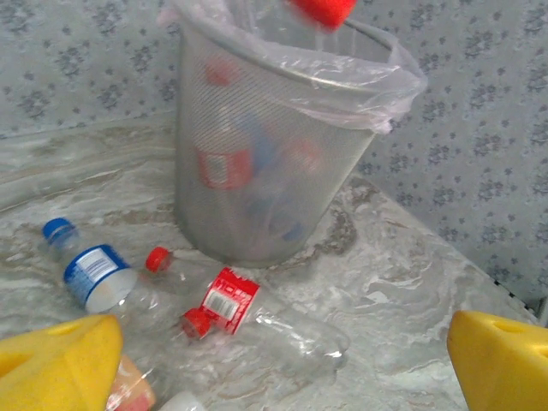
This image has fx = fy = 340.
After turning the printed photo 360 degrees, which side of the blue-labelled bottle seen at <104, 282> is the small bottle seen at <242, 308> on, left or right? Answer: right
If I pad the canvas so the blue-labelled bottle seen at <104, 282> ends up centred, which side needs no padding, left or right? Answer: right
